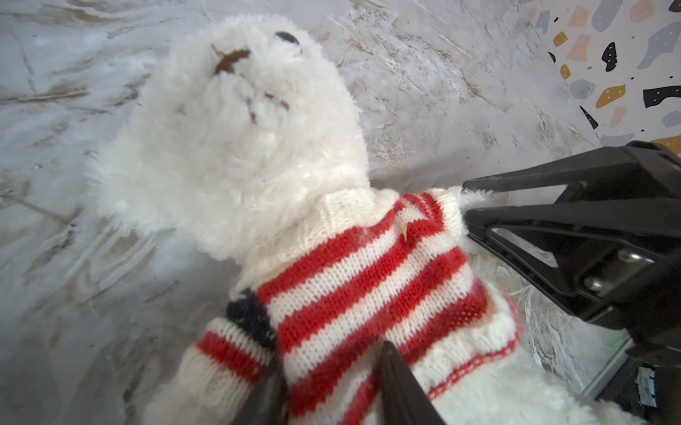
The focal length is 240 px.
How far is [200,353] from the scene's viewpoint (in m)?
0.08

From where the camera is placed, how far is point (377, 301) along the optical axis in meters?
0.09

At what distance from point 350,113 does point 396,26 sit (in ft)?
0.90

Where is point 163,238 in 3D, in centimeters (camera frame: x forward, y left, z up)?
(14.7, 10.6, -0.9)

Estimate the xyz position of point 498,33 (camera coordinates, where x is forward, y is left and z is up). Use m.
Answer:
(0.396, -0.269, 0.294)

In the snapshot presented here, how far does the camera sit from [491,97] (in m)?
0.33

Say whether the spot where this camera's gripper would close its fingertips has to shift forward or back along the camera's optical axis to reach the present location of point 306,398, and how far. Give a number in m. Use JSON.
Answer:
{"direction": "back", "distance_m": 0.020}

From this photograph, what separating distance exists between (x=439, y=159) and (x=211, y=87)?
23.0 centimetres

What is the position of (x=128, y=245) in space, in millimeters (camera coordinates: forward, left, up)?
(140, 121, -12)

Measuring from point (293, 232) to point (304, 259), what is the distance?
0.038 feet

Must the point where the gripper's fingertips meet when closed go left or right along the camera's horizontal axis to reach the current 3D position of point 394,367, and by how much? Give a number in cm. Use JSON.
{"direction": "right", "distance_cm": 2.0}

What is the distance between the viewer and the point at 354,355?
82 mm

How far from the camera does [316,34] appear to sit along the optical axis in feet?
0.80

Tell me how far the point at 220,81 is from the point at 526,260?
173 millimetres

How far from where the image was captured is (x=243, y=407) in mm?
66

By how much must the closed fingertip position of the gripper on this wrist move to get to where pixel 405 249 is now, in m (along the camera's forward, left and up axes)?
(0.011, -0.031, 0.040)

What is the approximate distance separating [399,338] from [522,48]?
0.54 m

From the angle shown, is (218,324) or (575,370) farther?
(575,370)

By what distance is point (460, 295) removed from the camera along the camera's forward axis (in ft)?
0.32

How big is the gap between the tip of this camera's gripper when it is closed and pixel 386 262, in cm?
4.2

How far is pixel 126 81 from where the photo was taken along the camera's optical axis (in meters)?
0.17

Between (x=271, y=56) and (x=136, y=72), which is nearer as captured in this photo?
(x=271, y=56)

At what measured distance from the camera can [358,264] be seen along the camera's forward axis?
0.09 m

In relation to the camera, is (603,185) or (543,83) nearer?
(603,185)

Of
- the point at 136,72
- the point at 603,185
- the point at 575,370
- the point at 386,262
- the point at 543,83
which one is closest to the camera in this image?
the point at 386,262

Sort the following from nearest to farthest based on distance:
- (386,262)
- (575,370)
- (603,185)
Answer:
(386,262)
(603,185)
(575,370)
